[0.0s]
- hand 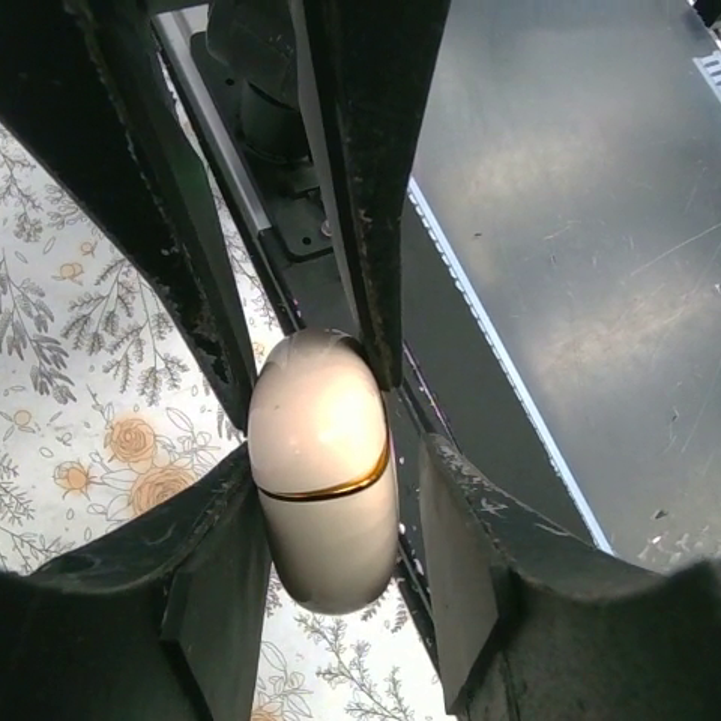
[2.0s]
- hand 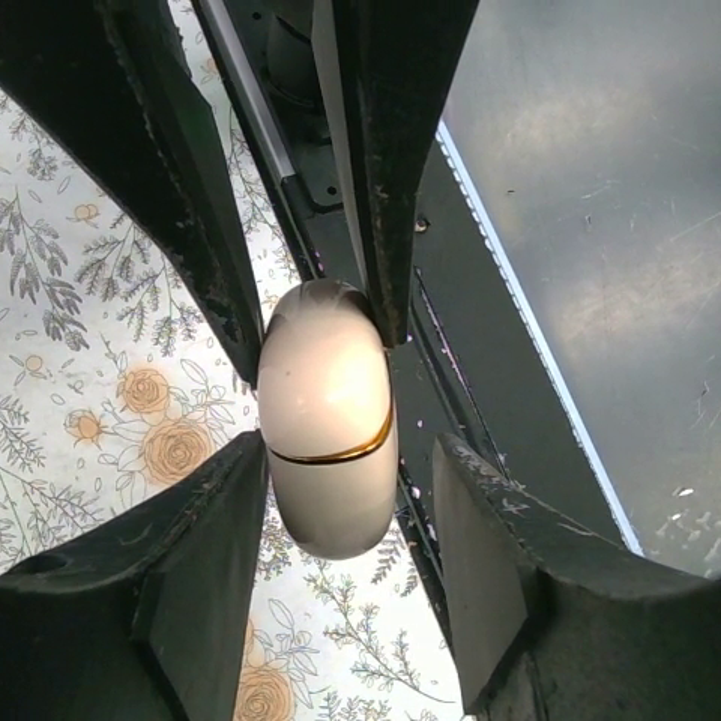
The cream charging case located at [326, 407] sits ten centimetres from the camera.
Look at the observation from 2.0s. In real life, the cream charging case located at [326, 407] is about five centimetres long.
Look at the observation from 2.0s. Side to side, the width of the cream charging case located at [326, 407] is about two centimetres.
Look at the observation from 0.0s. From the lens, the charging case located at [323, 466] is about ten centimetres away.
